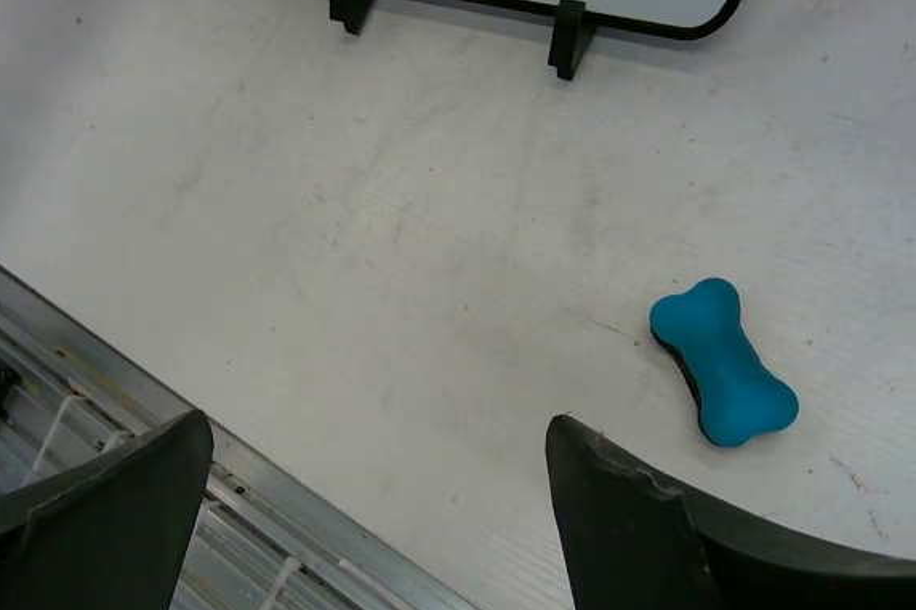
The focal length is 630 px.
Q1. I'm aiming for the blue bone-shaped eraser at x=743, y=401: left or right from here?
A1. right

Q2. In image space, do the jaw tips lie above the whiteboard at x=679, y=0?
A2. no

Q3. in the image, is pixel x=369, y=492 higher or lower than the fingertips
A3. lower

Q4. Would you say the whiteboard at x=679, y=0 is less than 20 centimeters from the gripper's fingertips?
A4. no

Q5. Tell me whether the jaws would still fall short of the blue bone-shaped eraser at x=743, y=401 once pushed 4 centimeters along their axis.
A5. yes

